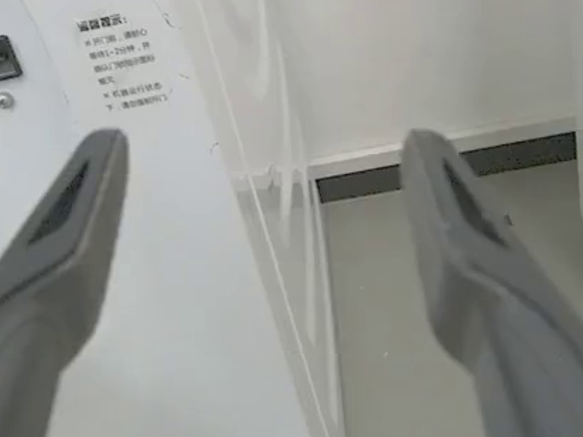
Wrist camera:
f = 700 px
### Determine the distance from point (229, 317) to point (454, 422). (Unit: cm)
37.1

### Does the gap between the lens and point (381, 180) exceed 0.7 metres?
yep

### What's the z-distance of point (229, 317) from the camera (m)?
0.397

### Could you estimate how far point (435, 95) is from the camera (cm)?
89.3

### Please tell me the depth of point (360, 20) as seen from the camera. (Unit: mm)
833

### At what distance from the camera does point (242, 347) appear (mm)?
412

